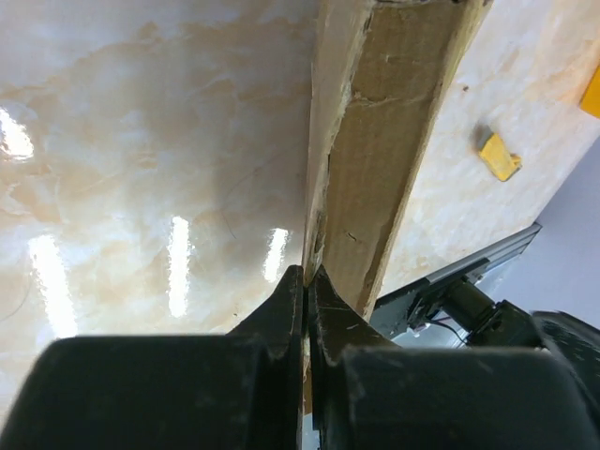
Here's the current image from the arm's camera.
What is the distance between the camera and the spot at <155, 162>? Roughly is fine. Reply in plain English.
The photo places the spot at <155, 162> at a depth of 16 centimeters.
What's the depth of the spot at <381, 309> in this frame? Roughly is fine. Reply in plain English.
The spot at <381, 309> has a depth from the camera of 46 centimeters.
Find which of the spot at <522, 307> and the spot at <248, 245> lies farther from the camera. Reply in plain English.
Comparing how far the spot at <522, 307> and the spot at <248, 245> are from the camera, the farther is the spot at <522, 307>.
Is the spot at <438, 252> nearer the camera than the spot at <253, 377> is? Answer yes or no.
no
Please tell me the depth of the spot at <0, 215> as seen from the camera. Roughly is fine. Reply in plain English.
From the lens, the spot at <0, 215> is about 14 centimeters away.
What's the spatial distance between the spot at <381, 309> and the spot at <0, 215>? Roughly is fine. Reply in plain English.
In the real scene, the spot at <381, 309> and the spot at <0, 215> are separated by 40 centimeters, point to point.
